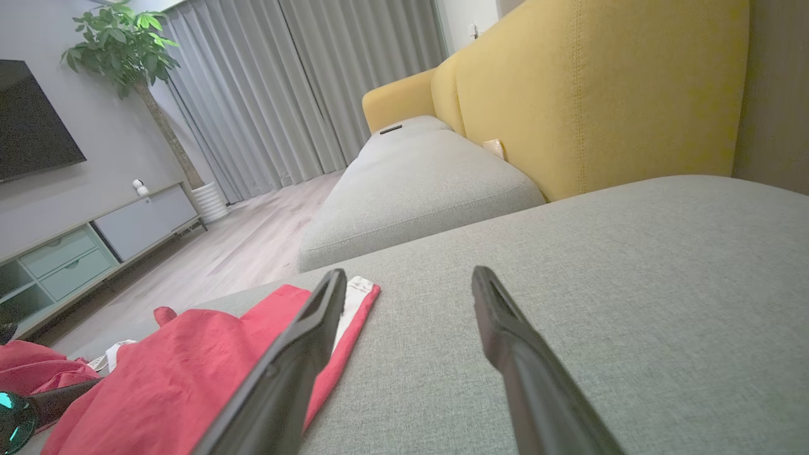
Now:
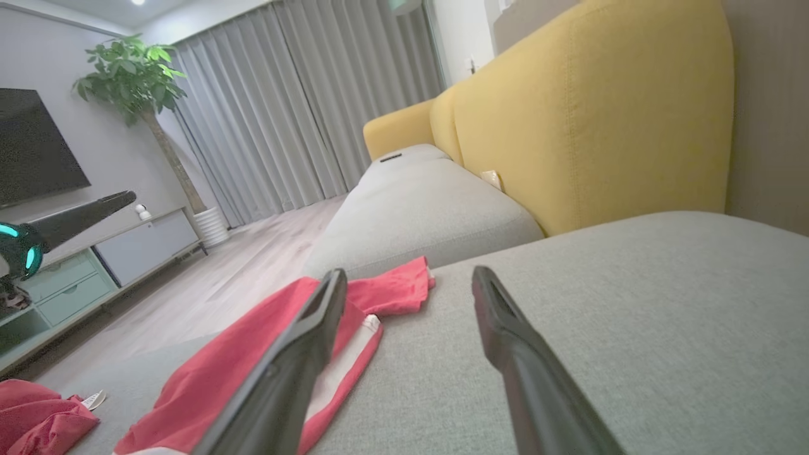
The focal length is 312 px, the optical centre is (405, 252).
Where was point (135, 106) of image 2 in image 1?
[127, 77]
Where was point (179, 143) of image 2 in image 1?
[174, 116]
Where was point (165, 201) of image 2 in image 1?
[162, 177]
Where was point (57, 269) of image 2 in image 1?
[57, 244]
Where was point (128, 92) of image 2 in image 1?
[119, 63]
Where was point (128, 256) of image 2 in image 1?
[128, 232]
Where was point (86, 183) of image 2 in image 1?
[81, 158]
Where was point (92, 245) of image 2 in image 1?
[91, 220]
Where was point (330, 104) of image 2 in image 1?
[327, 74]
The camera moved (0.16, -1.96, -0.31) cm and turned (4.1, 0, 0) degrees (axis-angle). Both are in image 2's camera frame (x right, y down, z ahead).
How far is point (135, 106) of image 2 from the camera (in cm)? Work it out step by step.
Match in image 1: (127, 77)
Lens distortion: too large to triangulate
Estimated depth ≈ 271.4 cm
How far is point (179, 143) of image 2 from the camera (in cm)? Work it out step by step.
Match in image 1: (174, 116)
Lens distortion: small
Without the rotation = (174, 116) rotated by (-4.1, 0, 0) degrees = (180, 142)
Parallax in x = 180 - 179 = 1 px, too small to triangulate
Estimated depth ≈ 336.7 cm
